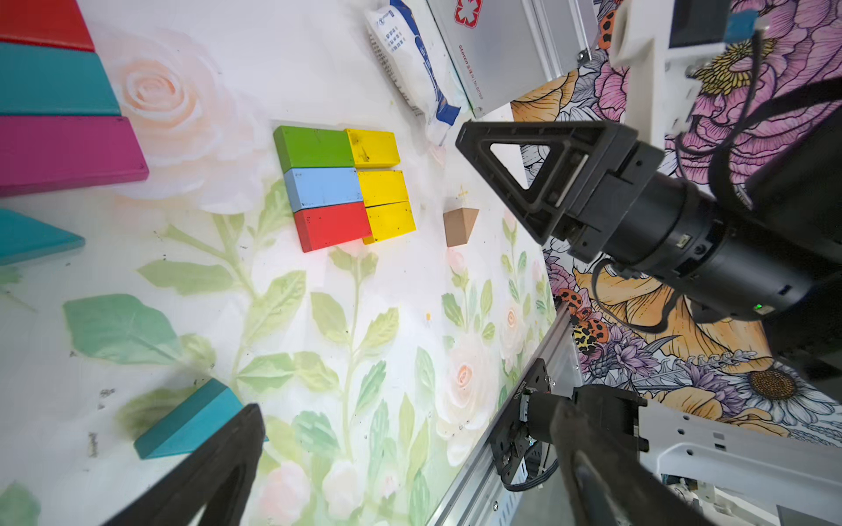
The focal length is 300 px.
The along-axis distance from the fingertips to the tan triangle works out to 27.1 cm.
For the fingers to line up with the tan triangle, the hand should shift 5.8 cm to the right.
